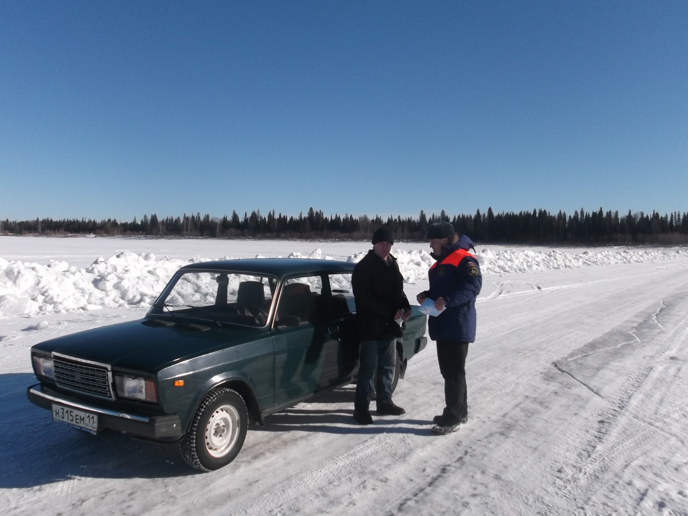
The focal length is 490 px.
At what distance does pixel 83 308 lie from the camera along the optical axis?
1017 cm

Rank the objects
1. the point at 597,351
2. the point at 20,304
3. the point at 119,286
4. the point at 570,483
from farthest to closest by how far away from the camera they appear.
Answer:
1. the point at 119,286
2. the point at 20,304
3. the point at 597,351
4. the point at 570,483

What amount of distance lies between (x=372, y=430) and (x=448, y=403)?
30.4 inches

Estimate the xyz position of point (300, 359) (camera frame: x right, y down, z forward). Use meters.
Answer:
(-0.40, 0.94, 4.55)

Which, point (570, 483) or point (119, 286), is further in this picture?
point (119, 286)

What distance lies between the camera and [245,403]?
13.8 feet

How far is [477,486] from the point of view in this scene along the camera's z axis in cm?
366

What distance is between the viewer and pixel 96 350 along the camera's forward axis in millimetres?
3858

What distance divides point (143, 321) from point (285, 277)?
56.6 inches

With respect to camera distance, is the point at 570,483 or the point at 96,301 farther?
the point at 96,301

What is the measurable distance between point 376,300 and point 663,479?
8.73 feet

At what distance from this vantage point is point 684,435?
460 centimetres

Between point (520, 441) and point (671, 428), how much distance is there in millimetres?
1549

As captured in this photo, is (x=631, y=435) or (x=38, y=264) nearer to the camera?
(x=631, y=435)

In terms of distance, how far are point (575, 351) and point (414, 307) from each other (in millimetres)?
3350

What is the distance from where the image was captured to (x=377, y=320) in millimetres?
4862

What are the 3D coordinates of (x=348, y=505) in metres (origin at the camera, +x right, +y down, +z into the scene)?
(0.03, 1.69, 3.35)

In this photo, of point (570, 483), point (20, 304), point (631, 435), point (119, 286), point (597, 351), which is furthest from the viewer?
point (119, 286)

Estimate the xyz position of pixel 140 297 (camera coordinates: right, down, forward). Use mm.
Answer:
(-4647, 906, 11200)

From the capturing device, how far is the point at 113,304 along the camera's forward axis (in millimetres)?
10706

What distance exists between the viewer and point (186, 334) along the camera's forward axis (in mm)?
4155

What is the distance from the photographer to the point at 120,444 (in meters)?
4.27

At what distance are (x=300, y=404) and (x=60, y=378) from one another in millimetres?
2435
